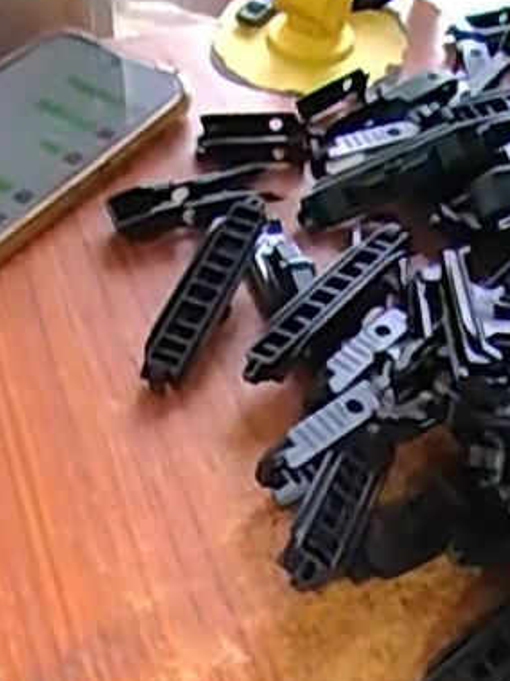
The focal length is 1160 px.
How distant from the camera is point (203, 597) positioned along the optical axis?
34.8cm

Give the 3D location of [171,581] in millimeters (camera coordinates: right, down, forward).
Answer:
(-24, 70, 350)

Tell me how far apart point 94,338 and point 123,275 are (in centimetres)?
3.7

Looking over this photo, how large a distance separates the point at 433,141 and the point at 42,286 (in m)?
0.17

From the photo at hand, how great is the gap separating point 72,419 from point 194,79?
0.21 meters

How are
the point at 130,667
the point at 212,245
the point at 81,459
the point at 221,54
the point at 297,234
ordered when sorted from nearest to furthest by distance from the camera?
the point at 130,667 → the point at 81,459 → the point at 212,245 → the point at 297,234 → the point at 221,54

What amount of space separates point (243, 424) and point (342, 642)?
0.09m

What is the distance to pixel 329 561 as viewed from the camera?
33.0 centimetres

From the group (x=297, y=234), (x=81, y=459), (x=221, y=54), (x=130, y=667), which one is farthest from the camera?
(x=221, y=54)

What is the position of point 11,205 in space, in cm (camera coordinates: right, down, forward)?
(-9.3, -5.2, 44.8)

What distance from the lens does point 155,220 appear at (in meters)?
0.45

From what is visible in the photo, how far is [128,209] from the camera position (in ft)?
1.48

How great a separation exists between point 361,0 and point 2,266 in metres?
0.24

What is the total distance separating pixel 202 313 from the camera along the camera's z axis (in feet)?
1.33

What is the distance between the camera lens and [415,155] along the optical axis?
1.520 feet

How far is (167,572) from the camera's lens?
35.2cm

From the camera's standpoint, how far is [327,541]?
0.34 m

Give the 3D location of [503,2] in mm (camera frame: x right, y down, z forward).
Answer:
(126, -171, 574)

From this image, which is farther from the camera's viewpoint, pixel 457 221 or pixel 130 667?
pixel 457 221

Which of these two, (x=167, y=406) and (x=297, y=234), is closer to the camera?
(x=167, y=406)

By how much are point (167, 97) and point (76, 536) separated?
21.7cm

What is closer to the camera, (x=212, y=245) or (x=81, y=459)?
(x=81, y=459)

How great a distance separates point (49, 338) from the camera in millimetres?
420
